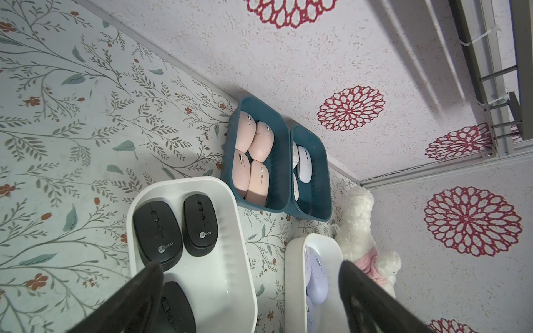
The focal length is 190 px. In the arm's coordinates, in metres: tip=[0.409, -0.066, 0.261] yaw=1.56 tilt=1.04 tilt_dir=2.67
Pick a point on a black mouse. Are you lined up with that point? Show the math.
Black mouse: at (156, 226)
Going straight down, the gripper lands at: (156, 258)
Error right in the picture: about -0.008 m
Error up in the picture: about 0.041 m
Picture right, in the arm's axes = (cos(yaw), sin(yaw)) = (cos(1.56), sin(1.56)) = (0.011, 1.000)
Picture up, in the arm's axes = (-sin(yaw), cos(yaw)) = (-1.000, 0.011)
Move = error right * picture right + error up * picture up = -0.008 * (0.011, 1.000) + 0.041 * (-1.000, 0.011) = (-0.041, -0.008) m
New position = tip + move = (0.409, -0.066) + (-0.041, -0.008) = (0.368, -0.074) m
Length of the move = sqrt((-0.041)^2 + (-0.008)^2) = 0.042 m
Lined up (within 0.02 m)? 0.042 >= 0.02, so no
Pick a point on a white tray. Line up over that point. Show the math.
White tray: at (213, 278)
Going straight down, the gripper lands at: (156, 258)
Error right in the picture: about 0.104 m
Error up in the picture: about -0.032 m
Picture right, in the arm's axes = (cos(yaw), sin(yaw)) = (cos(1.56), sin(1.56)) = (0.011, 1.000)
Picture up, in the arm's axes = (-sin(yaw), cos(yaw)) = (-1.000, 0.011)
Move = error right * picture right + error up * picture up = 0.104 * (0.011, 1.000) + (-0.032) * (-1.000, 0.011) = (0.033, 0.104) m
New position = tip + move = (0.409, -0.066) + (0.033, 0.104) = (0.442, 0.038) m
Length of the move = sqrt(0.033^2 + 0.104^2) = 0.109 m
Lined up to begin with (within 0.02 m)? 0.109 >= 0.02, so no
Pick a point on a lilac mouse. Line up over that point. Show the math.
Lilac mouse: at (317, 287)
Going straight down, the gripper lands at: (156, 258)
Error right in the picture: about 0.359 m
Error up in the picture: about -0.064 m
Picture right, in the arm's axes = (cos(yaw), sin(yaw)) = (cos(1.56), sin(1.56)) = (0.011, 1.000)
Picture up, in the arm's axes = (-sin(yaw), cos(yaw)) = (-1.000, 0.011)
Move = error right * picture right + error up * picture up = 0.359 * (0.011, 1.000) + (-0.064) * (-1.000, 0.011) = (0.068, 0.358) m
New position = tip + move = (0.409, -0.066) + (0.068, 0.358) = (0.477, 0.292) m
Length of the move = sqrt(0.068^2 + 0.358^2) = 0.364 m
Lined up to begin with (within 0.02 m)? 0.364 >= 0.02, so no
